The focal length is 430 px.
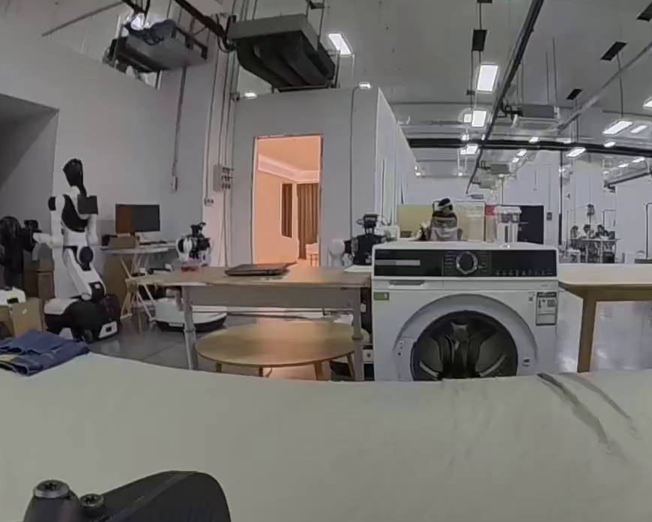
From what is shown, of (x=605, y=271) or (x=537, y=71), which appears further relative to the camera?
(x=537, y=71)

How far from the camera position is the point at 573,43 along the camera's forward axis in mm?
7403

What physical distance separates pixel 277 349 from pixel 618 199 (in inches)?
290.55

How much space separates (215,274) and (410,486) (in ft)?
4.513

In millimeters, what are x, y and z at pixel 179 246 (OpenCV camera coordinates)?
(-1336, -130, 3797)

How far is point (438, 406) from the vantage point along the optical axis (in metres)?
0.740

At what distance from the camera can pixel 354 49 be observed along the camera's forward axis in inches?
352.23

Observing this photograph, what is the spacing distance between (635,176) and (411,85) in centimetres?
528.2

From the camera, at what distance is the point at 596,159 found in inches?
272.32

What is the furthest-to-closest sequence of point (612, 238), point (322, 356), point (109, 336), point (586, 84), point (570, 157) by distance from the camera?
point (586, 84)
point (570, 157)
point (612, 238)
point (109, 336)
point (322, 356)

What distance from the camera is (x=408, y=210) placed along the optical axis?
7590mm

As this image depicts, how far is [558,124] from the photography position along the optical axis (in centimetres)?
750.9

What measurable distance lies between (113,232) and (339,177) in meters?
3.344

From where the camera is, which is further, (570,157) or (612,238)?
(570,157)

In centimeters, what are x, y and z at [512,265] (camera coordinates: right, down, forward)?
(55.9, 1.4, 120.0)

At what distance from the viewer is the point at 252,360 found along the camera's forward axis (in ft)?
5.250

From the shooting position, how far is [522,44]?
5251 millimetres

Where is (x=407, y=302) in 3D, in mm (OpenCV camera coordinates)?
(248, 128, 1294)

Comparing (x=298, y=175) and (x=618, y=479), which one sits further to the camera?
(x=298, y=175)

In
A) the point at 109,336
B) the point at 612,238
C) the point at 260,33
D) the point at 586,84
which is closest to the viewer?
the point at 109,336

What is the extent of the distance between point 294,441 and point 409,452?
18.4cm

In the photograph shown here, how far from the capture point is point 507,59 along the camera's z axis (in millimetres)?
8318

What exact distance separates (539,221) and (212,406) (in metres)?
7.637
